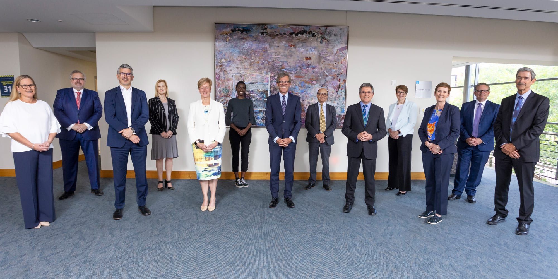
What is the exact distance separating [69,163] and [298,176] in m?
4.05

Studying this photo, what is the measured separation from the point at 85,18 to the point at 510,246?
677 centimetres

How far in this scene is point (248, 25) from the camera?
5.48 meters

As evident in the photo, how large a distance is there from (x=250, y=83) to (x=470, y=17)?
186 inches

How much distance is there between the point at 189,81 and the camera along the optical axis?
5629 millimetres

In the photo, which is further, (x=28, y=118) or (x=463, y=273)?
(x=28, y=118)

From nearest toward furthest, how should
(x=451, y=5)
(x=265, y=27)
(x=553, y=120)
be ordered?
(x=451, y=5) → (x=265, y=27) → (x=553, y=120)

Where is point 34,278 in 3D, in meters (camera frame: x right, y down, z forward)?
(-2.05, 1.17, 2.34)

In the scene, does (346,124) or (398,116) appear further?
(398,116)

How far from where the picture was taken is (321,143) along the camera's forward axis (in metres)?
5.24

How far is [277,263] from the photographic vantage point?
2.62 meters

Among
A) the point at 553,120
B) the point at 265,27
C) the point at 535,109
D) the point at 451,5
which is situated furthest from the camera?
the point at 553,120

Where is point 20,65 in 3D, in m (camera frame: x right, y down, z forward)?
(-5.37, -1.53, 5.82)

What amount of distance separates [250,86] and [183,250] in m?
3.51

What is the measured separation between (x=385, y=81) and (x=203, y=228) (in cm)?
456

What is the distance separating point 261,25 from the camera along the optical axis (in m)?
5.50

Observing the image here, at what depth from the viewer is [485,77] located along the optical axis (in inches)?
340

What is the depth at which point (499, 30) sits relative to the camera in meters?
5.87

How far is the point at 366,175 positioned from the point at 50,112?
13.4ft

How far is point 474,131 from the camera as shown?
449 centimetres

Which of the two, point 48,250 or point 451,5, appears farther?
point 451,5

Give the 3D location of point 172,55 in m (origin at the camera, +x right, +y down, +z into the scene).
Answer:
(-2.13, -1.68, 5.59)

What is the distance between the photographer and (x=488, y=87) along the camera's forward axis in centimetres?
434
